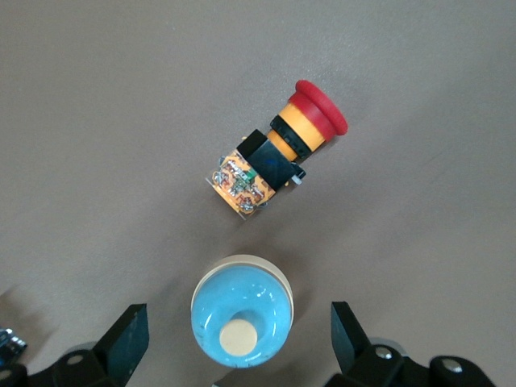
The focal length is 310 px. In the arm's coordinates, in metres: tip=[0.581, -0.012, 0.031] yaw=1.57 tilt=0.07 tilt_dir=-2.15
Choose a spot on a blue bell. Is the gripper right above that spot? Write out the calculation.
Blue bell: pixel (242, 310)
Where the gripper would land: (240, 302)
Offset right in the image ≈ 0.001 m
Offset up in the image ≈ -0.004 m
Image right, in the arm's axes = (cos(yaw), sin(yaw)) = (cos(1.57), sin(1.57)) = (0.001, 1.000)
Image up, in the arm's axes = (-sin(yaw), cos(yaw)) = (-1.000, 0.001)
Move = offset right × image right + offset up × image up = 0.001 × (0.001, 1.000) + (-0.004) × (-1.000, 0.001) = (0.004, 0.001) m
Goal = tip + move = (0.581, -0.012) + (0.004, 0.001) = (0.585, -0.011) m
Distance to move = √(0.004² + 0.001²) = 0.004 m
Lined up (within 0.02 m)? 0.004 < 0.02, so yes
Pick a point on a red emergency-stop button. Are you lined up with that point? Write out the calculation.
Red emergency-stop button: pixel (278, 149)
Where the gripper would land: (240, 302)
Offset right in the image ≈ 0.022 m
Offset up in the image ≈ 0.083 m
Image right, in the arm's axes = (cos(yaw), sin(yaw)) = (cos(1.57), sin(1.57)) = (0.001, 1.000)
Image up, in the arm's axes = (-sin(yaw), cos(yaw)) = (-1.000, 0.001)
Move = offset right × image right + offset up × image up = 0.022 × (0.001, 1.000) + 0.083 × (-1.000, 0.001) = (-0.083, 0.022) m
Goal = tip + move = (0.581, -0.012) + (-0.083, 0.022) = (0.498, 0.010) m
Distance to move = √((-0.083)² + 0.022²) = 0.086 m
Lined up (within 0.02 m)? 0.086 ≥ 0.02, so no
